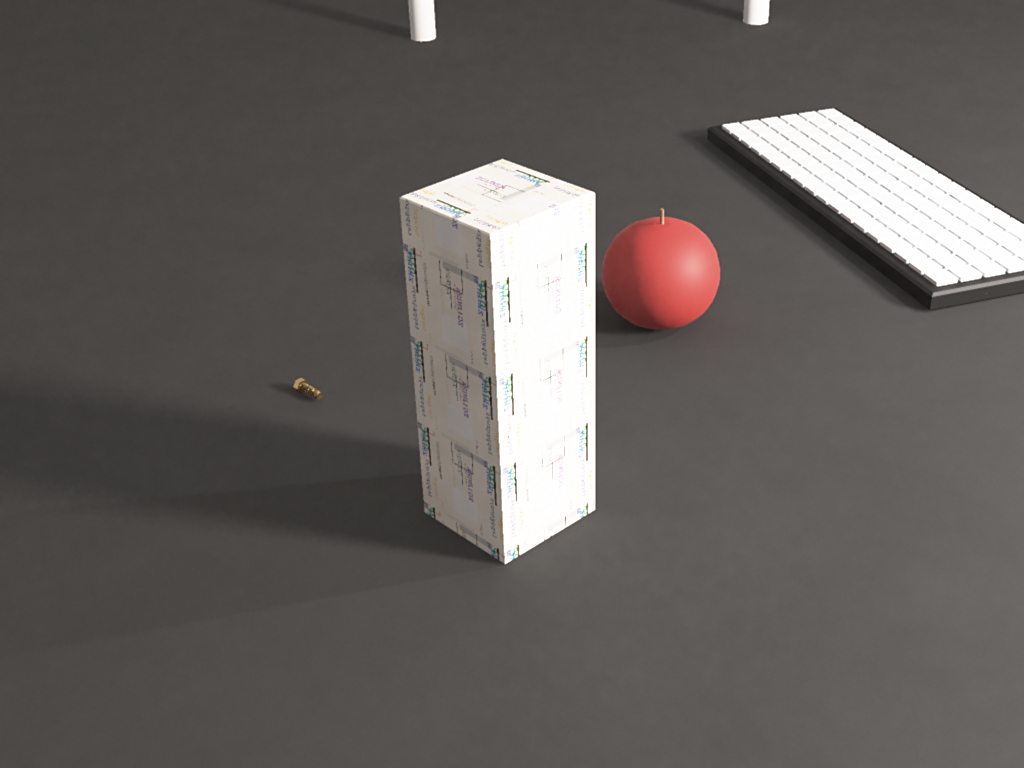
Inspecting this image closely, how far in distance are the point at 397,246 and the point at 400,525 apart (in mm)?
362

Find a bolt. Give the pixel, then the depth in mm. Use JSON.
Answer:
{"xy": [304, 387], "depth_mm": 844}

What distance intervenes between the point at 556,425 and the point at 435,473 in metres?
0.074

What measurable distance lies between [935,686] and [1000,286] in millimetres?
403

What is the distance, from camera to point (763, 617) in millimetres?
651

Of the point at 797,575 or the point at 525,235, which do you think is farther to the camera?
the point at 797,575

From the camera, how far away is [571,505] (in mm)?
714

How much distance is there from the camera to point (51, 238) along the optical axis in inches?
42.13

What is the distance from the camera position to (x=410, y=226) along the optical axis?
0.642 meters

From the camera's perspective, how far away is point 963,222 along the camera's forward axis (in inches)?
39.51

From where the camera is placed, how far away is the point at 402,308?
945mm

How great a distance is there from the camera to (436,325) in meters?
0.657

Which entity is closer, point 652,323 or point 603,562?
point 603,562

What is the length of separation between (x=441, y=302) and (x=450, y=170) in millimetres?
543

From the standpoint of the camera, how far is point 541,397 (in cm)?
66.4

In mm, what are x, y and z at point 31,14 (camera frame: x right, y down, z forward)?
(-596, -458, 1664)

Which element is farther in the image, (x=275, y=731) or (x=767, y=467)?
(x=767, y=467)

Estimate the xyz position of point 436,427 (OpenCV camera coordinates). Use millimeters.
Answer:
(-39, 22, 692)
